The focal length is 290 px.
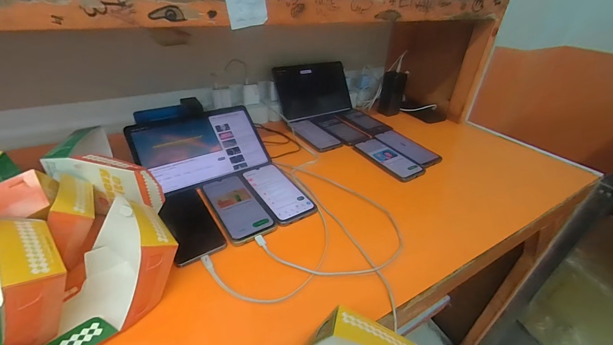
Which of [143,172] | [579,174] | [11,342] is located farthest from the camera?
[579,174]

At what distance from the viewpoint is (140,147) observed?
0.539 meters

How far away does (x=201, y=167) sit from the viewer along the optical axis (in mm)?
566

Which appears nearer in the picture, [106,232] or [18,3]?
[18,3]

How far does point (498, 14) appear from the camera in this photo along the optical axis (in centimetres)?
69.9

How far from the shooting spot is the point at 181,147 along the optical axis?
0.573 meters

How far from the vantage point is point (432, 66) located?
35.55 inches

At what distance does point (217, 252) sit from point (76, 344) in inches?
7.02

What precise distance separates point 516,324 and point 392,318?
3.187 ft

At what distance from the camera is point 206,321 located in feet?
1.154

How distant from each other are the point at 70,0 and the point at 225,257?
368mm

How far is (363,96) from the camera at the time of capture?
0.953 m

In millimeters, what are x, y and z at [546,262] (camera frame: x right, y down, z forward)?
(713, 267, 847)

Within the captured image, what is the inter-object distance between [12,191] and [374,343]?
0.422m

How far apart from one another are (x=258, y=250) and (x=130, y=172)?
0.218m

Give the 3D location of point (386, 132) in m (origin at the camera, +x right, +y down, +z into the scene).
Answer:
(0.217, -0.109, 0.771)

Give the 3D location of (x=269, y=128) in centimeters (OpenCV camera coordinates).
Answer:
(-10.5, -12.4, 80.2)

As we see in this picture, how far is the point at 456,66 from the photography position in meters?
0.821

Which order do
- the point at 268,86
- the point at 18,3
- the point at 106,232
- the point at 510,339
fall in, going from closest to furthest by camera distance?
1. the point at 18,3
2. the point at 106,232
3. the point at 268,86
4. the point at 510,339

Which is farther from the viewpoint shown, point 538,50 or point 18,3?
point 538,50

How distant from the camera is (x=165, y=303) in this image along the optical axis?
35.9 cm

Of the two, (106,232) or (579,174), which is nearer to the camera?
(106,232)

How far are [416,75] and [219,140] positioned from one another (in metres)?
0.718
